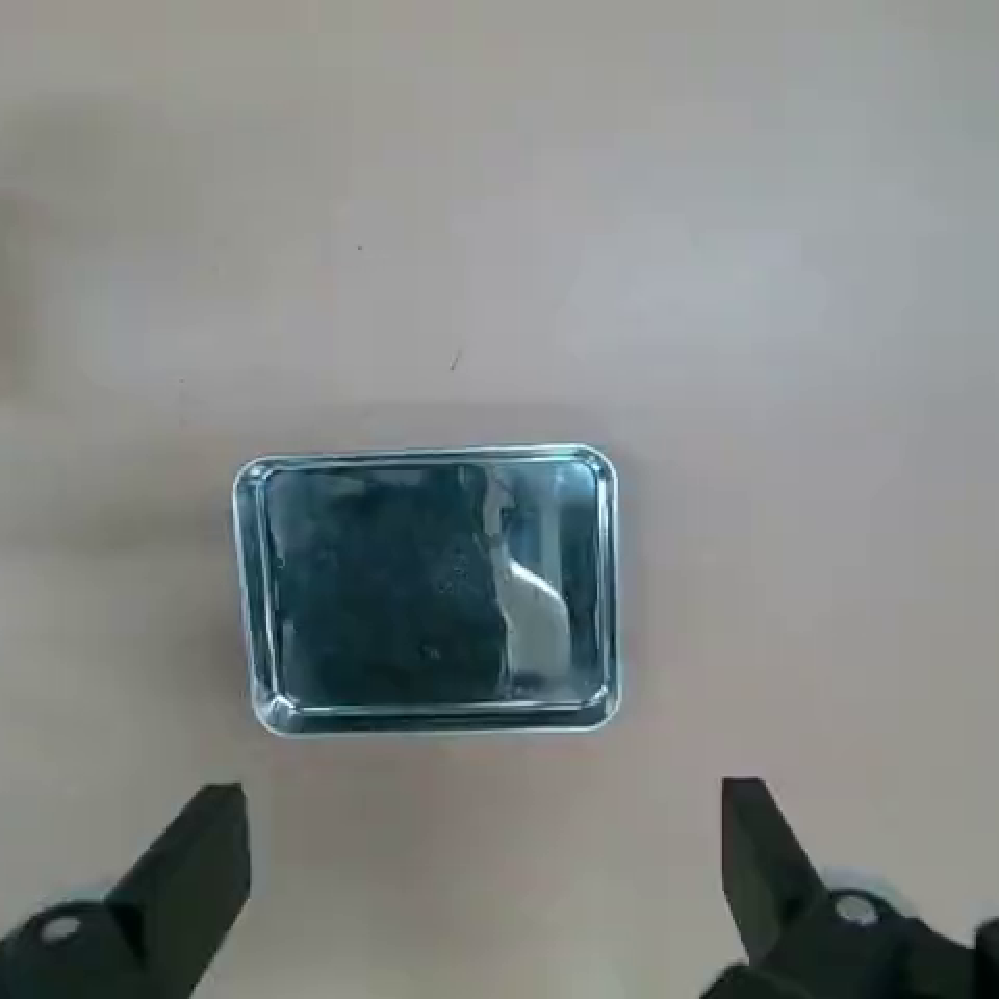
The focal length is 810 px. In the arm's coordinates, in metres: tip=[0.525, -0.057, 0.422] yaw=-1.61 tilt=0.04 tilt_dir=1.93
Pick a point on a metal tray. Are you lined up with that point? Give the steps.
Metal tray: at (429, 592)
Spot straight below the gripper: (548, 503)
Error right in the image: about -0.085 m
Error up in the image: about -0.063 m
Image right, in the arm's axes = (cos(yaw), sin(yaw)) = (cos(-1.61), sin(-1.61)) = (-0.039, -0.999)
Image up, in the arm's axes = (-sin(yaw), cos(yaw)) = (0.999, -0.039)
Move = error right * image right + error up * image up = -0.085 * (-0.039, -0.999) + (-0.063) * (0.999, -0.039) = (-0.060, 0.087) m
Target = tip + move = (0.525, -0.057) + (-0.060, 0.087) = (0.465, 0.030) m
Length of the move = sqrt((-0.060)^2 + 0.087^2) = 0.106 m
Lined up (within 0.02 m)? 0.106 >= 0.02, so no
